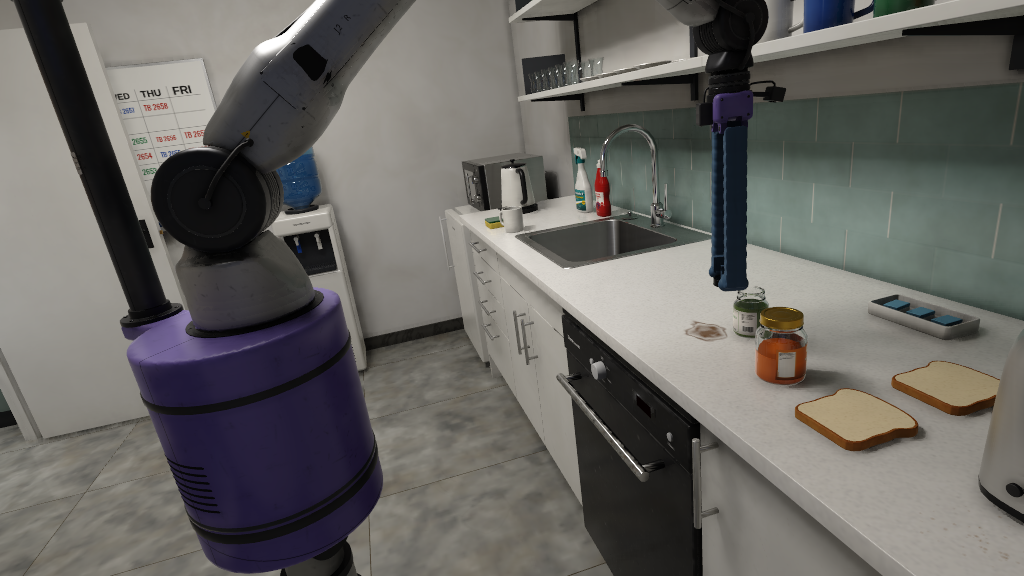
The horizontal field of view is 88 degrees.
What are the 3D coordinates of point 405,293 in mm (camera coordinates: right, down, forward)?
(-696, 36, 3453)

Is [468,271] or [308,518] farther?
[468,271]

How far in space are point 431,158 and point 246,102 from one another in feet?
8.677

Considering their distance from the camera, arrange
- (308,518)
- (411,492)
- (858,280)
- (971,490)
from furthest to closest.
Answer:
(411,492) → (858,280) → (308,518) → (971,490)

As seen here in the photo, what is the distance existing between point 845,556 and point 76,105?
1.174m

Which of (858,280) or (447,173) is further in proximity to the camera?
(447,173)

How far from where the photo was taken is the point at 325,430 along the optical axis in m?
0.757

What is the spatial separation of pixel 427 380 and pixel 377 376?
33.9cm

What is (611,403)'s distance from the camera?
1.212m

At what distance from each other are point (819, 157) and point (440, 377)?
2.223 m

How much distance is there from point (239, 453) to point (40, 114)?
2759mm

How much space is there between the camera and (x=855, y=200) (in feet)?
3.843

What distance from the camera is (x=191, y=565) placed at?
6.091 feet

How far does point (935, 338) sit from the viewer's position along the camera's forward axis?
887 millimetres

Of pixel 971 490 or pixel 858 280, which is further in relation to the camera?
pixel 858 280

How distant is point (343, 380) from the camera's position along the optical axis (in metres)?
0.790

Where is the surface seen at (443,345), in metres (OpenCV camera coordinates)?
(-0.440, 0.370, 3.397)

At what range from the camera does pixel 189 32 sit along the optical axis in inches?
108.57

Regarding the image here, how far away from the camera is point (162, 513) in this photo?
214.9 cm

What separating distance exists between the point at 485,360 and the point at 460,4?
2.068 metres

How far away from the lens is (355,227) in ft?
10.675

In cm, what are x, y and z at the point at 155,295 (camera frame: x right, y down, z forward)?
(-57.8, 1.2, 85.7)

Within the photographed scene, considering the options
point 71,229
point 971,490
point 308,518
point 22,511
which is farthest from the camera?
point 71,229
